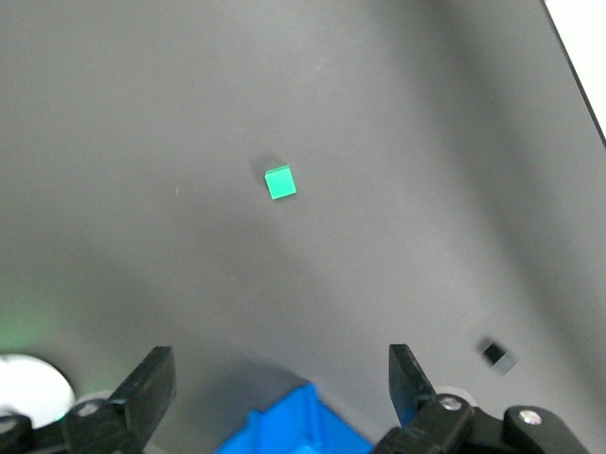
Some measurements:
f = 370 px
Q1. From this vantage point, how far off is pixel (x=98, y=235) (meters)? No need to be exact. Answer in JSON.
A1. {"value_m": 0.56}

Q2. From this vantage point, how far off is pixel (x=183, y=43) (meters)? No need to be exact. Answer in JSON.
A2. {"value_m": 0.48}

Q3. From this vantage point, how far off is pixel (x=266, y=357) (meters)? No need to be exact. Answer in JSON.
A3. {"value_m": 0.64}

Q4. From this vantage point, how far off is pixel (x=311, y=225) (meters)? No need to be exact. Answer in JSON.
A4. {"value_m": 0.57}

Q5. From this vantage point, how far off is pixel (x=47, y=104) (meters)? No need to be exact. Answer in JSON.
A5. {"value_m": 0.50}

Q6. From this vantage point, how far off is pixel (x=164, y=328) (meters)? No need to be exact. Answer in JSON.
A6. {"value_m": 0.61}

